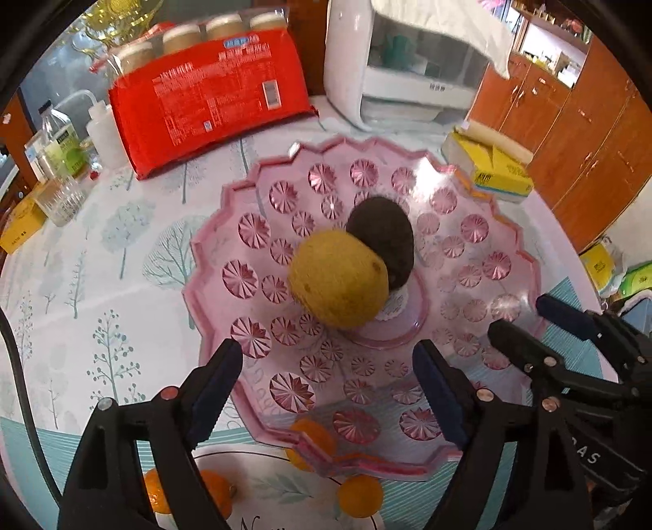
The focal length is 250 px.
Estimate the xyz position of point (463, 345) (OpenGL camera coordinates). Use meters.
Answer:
(0.113, -0.057, -0.177)

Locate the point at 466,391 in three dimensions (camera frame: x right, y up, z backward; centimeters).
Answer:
(5.0, -4.0, -7.1)

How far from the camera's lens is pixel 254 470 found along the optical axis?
14.2 centimetres

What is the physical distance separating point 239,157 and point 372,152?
0.601 feet

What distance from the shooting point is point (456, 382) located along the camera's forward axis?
0.077 meters

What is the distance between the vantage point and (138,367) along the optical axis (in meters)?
0.167

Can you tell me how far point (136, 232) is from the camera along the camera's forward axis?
0.762 feet

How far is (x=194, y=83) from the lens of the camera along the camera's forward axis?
0.702 ft

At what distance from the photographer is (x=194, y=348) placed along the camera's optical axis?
183mm

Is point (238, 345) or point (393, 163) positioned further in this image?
point (393, 163)

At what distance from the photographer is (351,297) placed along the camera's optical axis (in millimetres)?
147

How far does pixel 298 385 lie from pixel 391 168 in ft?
0.706

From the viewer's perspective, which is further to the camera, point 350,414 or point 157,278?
point 157,278

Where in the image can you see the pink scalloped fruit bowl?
[505, 228]

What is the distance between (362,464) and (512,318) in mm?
162

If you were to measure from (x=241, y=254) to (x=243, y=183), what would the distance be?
5.8cm

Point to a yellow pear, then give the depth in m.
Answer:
(338,279), 0.146 m

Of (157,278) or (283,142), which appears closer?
(157,278)

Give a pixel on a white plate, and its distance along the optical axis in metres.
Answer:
(265, 480), 0.138 metres

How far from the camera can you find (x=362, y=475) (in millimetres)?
136

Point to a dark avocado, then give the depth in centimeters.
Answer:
(382, 238), 18.9 centimeters
